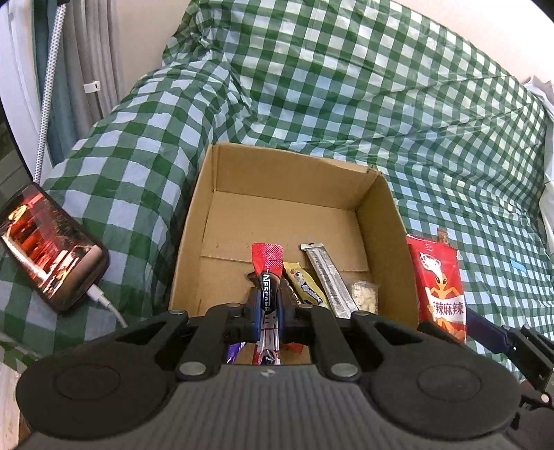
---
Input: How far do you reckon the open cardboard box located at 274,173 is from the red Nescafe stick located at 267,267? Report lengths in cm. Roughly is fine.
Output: 27 cm.
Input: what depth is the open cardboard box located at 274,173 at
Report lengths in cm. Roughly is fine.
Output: 40 cm.
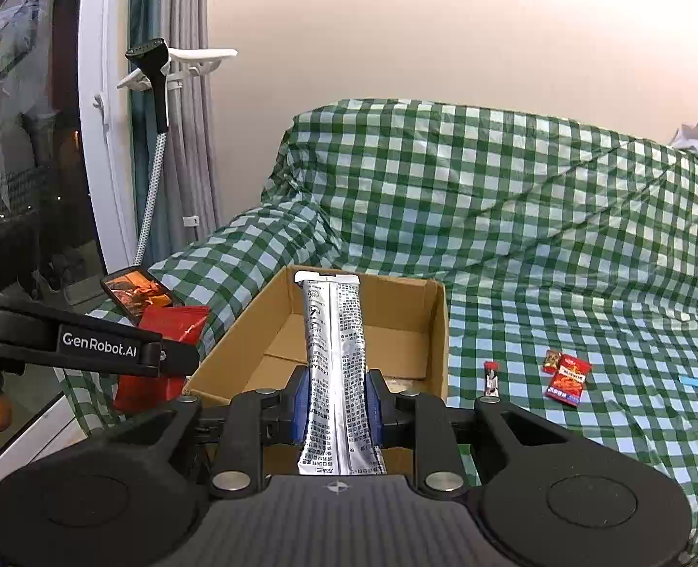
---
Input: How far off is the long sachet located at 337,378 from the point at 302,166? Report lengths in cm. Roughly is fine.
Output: 86 cm.
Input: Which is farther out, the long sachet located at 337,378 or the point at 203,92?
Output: The point at 203,92.
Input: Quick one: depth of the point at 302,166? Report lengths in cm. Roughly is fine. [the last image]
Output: 91 cm.
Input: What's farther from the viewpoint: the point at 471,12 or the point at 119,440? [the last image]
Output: The point at 471,12.
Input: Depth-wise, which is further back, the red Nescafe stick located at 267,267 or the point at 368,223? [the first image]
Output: The point at 368,223.
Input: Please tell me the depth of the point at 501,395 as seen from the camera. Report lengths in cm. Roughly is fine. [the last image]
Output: 52 cm.
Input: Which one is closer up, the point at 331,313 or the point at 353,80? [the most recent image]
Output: The point at 331,313.
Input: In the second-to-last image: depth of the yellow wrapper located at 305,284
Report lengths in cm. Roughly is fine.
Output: 33 cm.
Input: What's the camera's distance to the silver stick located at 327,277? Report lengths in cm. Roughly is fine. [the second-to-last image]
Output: 34 cm.
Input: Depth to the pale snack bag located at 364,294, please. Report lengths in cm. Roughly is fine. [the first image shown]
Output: 34 cm.
